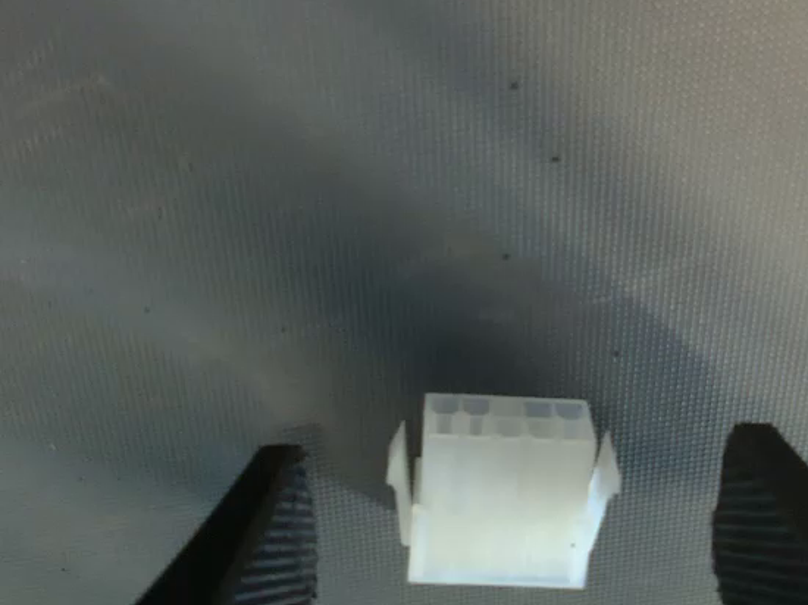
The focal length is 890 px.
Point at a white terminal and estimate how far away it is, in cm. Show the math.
Position in the image: (514, 492)
Endpoints: (392, 486), (612, 495)
Span in pixels = √((612 - 392)² + (495 - 486)²) = 220 px
Actual span ≈ 2.9 cm
Depth = focal length × actual span / span in pixels = 890 × 2.9 / 220 = 11.7 cm
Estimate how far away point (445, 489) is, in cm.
11.7
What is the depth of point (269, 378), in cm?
12.3
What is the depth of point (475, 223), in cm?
11.3
